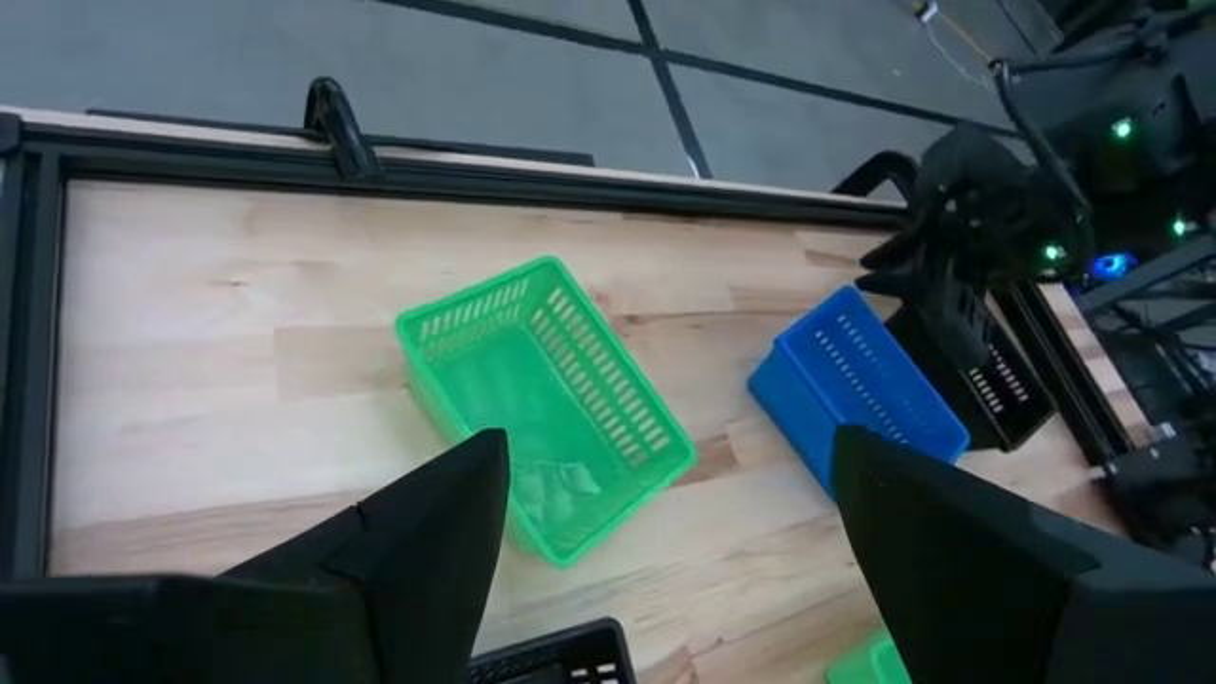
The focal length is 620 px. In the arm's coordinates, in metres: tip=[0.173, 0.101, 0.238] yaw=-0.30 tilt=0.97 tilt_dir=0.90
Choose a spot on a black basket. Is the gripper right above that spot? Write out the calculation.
Black basket: pixel (580, 654)
Going straight down, the gripper lands at: (396, 612)
Error right in the image: about 0.088 m
Error up in the image: about -0.017 m
Image right, in the arm's axes = (cos(yaw), sin(yaw)) = (cos(-0.30), sin(-0.30)) = (0.955, -0.296)
Image up, in the arm's axes = (-sin(yaw), cos(yaw)) = (0.296, 0.955)
Move = error right * image right + error up * image up = 0.088 * (0.955, -0.296) + (-0.017) * (0.296, 0.955) = (0.079, -0.042) m
Target = tip + move = (0.173, 0.101) + (0.079, -0.042) = (0.252, 0.059) m
Length of the move = sqrt(0.079^2 + (-0.042)^2) = 0.089 m
Lined up (within 0.02 m)? 0.089 >= 0.02, so no
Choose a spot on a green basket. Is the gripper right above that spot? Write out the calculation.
Green basket: pixel (521, 367)
Going straight down, the gripper lands at: (396, 612)
Error right in the image: about 0.052 m
Error up in the image: about 0.149 m
Image right, in the arm's axes = (cos(yaw), sin(yaw)) = (cos(-0.30), sin(-0.30)) = (0.955, -0.296)
Image up, in the arm's axes = (-sin(yaw), cos(yaw)) = (0.296, 0.955)
Move = error right * image right + error up * image up = 0.052 * (0.955, -0.296) + 0.149 * (0.296, 0.955) = (0.094, 0.127) m
Target = tip + move = (0.173, 0.101) + (0.094, 0.127) = (0.267, 0.228) m
Length of the move = sqrt(0.094^2 + 0.127^2) = 0.158 m
Lined up (within 0.02 m)? 0.158 >= 0.02, so no
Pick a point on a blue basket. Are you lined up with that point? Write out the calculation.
Blue basket: pixel (838, 377)
Going straight down, the gripper lands at: (396, 612)
Error right in the image: about 0.322 m
Error up in the image: about 0.199 m
Image right, in the arm's axes = (cos(yaw), sin(yaw)) = (cos(-0.30), sin(-0.30)) = (0.955, -0.296)
Image up, in the arm's axes = (-sin(yaw), cos(yaw)) = (0.296, 0.955)
Move = error right * image right + error up * image up = 0.322 * (0.955, -0.296) + 0.199 * (0.296, 0.955) = (0.366, 0.095) m
Target = tip + move = (0.173, 0.101) + (0.366, 0.095) = (0.539, 0.196) m
Length of the move = sqrt(0.366^2 + 0.095^2) = 0.378 m
Lined up (within 0.02 m)? 0.378 >= 0.02, so no
